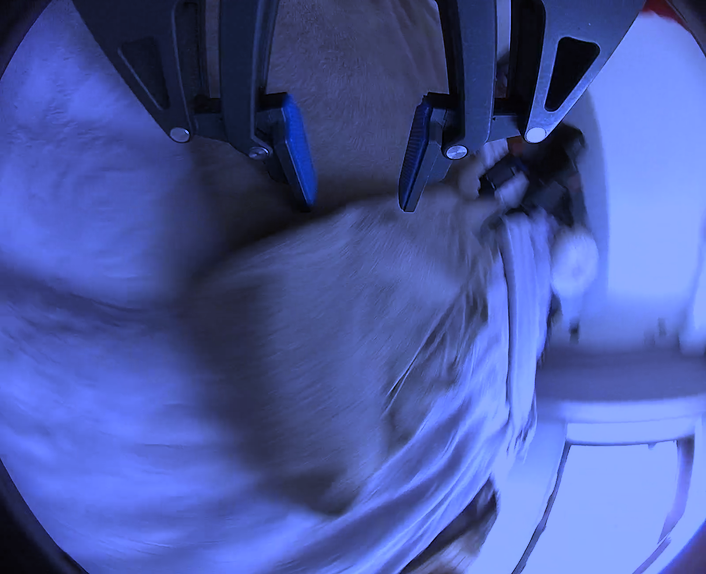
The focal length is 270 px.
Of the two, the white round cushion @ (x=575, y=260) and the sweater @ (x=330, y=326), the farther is the white round cushion.
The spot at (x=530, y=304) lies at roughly 68.8 cm from the camera.
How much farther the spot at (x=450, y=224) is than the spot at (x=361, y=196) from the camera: 8.6 cm.
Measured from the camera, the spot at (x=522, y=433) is 90.5 cm away.
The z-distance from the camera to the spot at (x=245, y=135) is 6.7 cm.
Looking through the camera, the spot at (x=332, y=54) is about 12.1 cm away.
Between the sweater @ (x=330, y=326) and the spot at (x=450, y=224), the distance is 16.2 cm.
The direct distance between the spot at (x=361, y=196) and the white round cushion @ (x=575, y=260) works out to 148.8 cm.
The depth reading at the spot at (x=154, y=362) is 7.5 cm.
